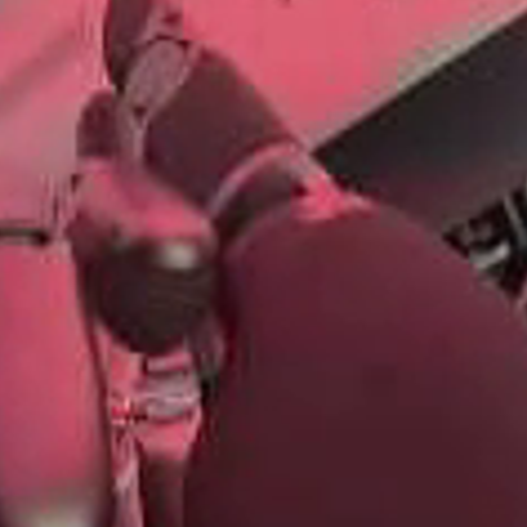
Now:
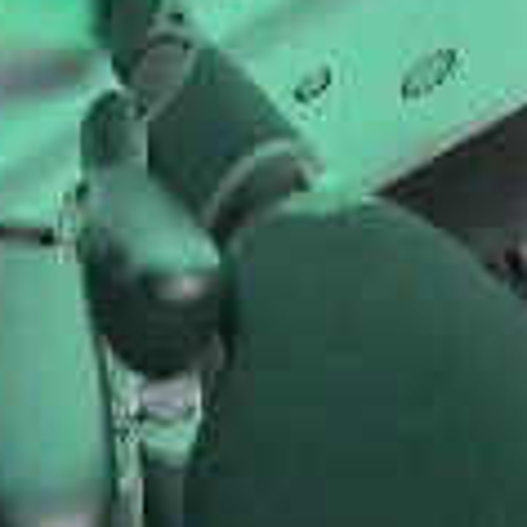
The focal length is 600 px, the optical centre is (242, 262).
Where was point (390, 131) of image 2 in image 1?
[379, 36]
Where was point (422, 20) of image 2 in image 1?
out of view
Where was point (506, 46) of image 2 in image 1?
out of view
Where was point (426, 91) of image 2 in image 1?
out of view
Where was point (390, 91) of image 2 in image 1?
out of view
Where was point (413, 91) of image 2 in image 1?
out of view
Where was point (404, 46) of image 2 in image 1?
out of view
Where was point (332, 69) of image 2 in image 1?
out of view
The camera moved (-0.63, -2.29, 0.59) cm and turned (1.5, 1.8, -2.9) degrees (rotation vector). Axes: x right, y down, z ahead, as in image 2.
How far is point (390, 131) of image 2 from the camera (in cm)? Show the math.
Match in image 1: (379, 36)
Lens distortion: too large to triangulate
Estimated depth ≈ 23.3 cm
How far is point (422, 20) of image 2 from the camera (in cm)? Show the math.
Match in image 1: out of view, so can't triangulate
Estimated depth ≈ 17.1 cm
